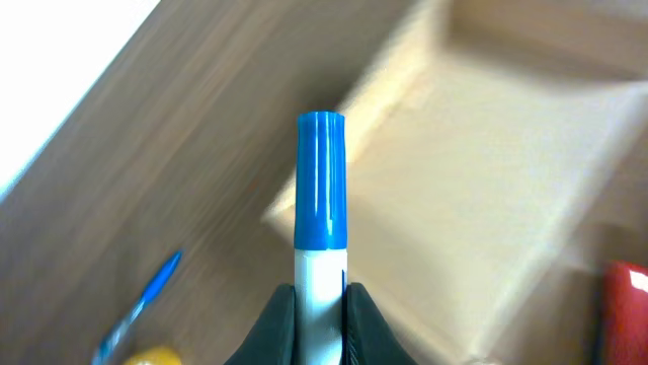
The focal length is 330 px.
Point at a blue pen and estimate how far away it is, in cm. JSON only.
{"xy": [320, 199], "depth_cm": 8.8}
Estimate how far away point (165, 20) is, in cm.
37.9
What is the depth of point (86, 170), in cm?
36.0
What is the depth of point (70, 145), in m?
0.369
